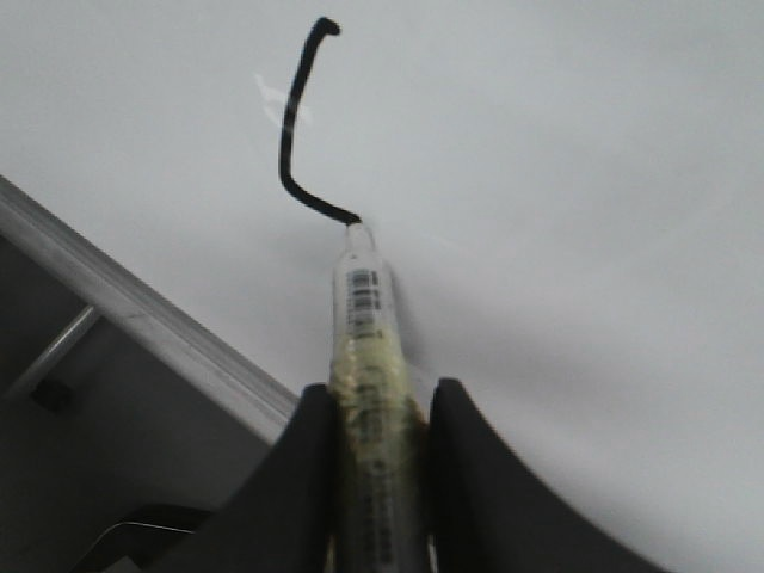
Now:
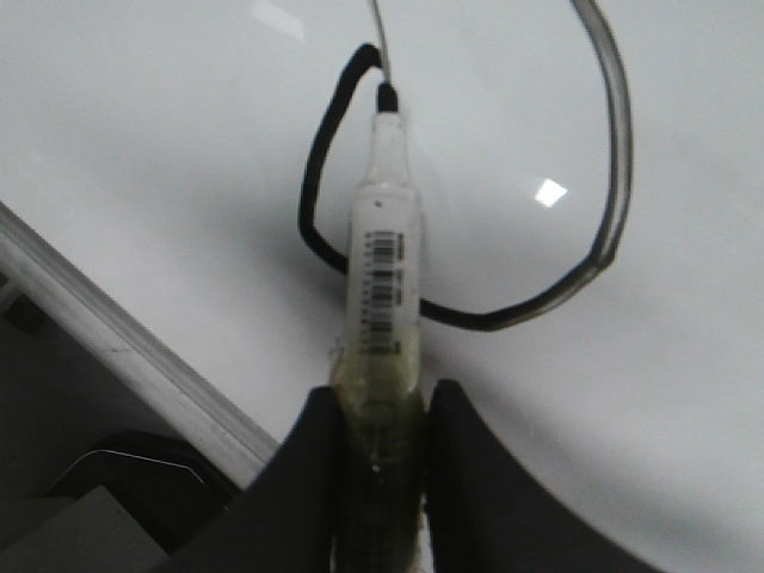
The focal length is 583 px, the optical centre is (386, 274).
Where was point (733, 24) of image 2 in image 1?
out of view
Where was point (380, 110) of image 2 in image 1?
moved
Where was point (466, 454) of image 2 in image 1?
on the gripper
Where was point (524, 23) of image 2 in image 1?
out of view
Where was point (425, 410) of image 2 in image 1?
on the gripper
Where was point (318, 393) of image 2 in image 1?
on the gripper
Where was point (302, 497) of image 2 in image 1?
on the gripper
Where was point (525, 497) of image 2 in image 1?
on the gripper
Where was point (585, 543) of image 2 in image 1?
on the gripper
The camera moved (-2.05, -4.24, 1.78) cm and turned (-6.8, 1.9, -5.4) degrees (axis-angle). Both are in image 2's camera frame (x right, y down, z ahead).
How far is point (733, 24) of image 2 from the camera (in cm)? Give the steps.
Match in image 1: out of view, so can't triangulate
Depth by eye: about 9.7 cm
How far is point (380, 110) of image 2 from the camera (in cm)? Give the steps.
Match in image 1: it moved, so can't triangulate
Depth by eye: about 12.3 cm
